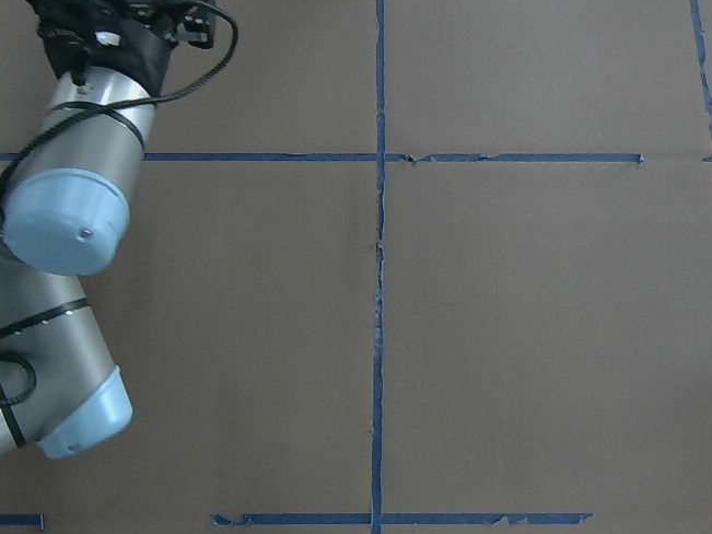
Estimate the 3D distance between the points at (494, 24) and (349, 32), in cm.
18.4
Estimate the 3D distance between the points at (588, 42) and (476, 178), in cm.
23.9
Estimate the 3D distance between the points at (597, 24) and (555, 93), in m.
0.12
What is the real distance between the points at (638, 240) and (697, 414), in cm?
19.8
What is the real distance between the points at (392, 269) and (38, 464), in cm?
41.2
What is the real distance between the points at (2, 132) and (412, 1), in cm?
52.3
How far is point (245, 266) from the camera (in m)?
0.85
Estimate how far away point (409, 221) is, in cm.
86.6
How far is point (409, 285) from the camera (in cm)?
84.5
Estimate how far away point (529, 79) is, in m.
0.94
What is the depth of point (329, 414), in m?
0.79
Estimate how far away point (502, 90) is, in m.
0.93
